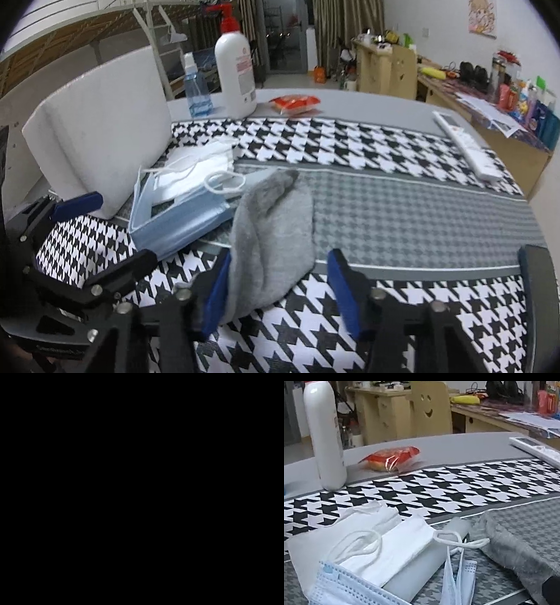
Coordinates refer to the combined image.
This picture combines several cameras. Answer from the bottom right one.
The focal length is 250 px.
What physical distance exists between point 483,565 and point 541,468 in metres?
0.279

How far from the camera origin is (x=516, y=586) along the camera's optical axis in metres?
0.175

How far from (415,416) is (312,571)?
1.231 meters

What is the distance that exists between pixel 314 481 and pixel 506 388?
1.202m

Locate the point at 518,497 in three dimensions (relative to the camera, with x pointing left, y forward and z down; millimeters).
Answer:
(-122, 301, 2)

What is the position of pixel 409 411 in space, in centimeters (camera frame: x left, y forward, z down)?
(8.0, 177.2, -59.9)

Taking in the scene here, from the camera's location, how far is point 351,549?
19.3cm

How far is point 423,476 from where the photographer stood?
0.348 metres

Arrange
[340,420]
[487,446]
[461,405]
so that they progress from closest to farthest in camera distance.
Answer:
1. [487,446]
2. [461,405]
3. [340,420]

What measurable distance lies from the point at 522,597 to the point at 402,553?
0.323 ft

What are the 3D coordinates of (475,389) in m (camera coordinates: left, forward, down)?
(-0.397, 1.706, -0.776)

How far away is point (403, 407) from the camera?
5.728 feet

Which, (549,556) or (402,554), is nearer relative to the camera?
(402,554)

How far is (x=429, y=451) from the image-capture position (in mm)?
442

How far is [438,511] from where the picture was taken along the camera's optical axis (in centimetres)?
26.8

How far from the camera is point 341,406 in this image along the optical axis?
9.513ft

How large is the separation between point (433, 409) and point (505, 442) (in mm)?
681

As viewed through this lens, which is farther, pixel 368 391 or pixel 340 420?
pixel 340 420

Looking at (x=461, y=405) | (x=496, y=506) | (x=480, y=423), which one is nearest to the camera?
(x=496, y=506)

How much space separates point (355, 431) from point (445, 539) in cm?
282.5

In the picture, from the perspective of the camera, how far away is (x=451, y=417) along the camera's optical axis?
3.436 ft

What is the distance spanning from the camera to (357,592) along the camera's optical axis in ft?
0.406

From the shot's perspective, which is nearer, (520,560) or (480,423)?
(520,560)
